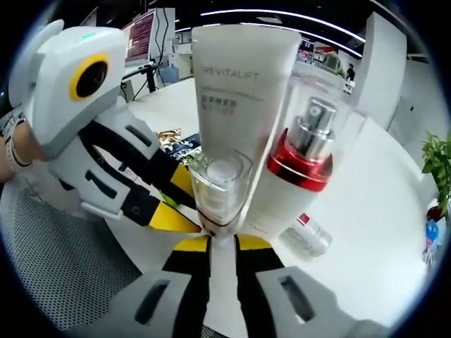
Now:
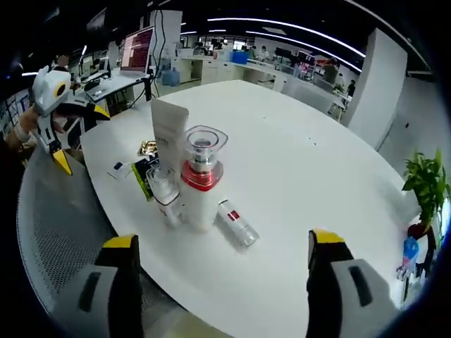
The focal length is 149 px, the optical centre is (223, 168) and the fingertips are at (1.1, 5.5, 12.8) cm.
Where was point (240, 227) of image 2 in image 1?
[312, 233]
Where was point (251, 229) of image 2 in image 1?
[325, 233]
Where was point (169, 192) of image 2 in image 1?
[235, 202]
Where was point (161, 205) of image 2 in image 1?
[210, 223]
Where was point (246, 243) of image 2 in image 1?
[321, 251]
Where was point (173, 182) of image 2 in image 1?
[246, 182]
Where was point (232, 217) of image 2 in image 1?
[301, 222]
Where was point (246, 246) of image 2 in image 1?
[319, 255]
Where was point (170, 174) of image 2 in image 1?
[245, 166]
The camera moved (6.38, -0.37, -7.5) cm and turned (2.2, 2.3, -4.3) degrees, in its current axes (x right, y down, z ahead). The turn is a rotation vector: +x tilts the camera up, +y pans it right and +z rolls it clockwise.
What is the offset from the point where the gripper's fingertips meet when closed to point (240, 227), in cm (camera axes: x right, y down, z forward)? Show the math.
Match in image 1: (312, 233)
Lens distortion: too large to triangulate
Estimated depth ≈ 20.8 cm
Right of the camera ≈ 2.4 cm
Down from the camera ≈ 8.8 cm
Offset = (right, down, depth) - fingertips = (2.4, 8.8, 20.8) - (1.1, 5.5, 12.8) = (1.3, 3.3, 8.0) cm
Between the fingers? no
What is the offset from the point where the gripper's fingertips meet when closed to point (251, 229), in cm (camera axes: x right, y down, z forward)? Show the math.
Match in image 1: (325, 233)
Lens distortion: too large to triangulate
Estimated depth ≈ 20.8 cm
Right of the camera ≈ 4.1 cm
Down from the camera ≈ 9.1 cm
Offset = (right, down, depth) - fingertips = (4.1, 9.1, 20.8) - (1.1, 5.5, 12.8) = (3.0, 3.6, 8.0) cm
Between the fingers? no
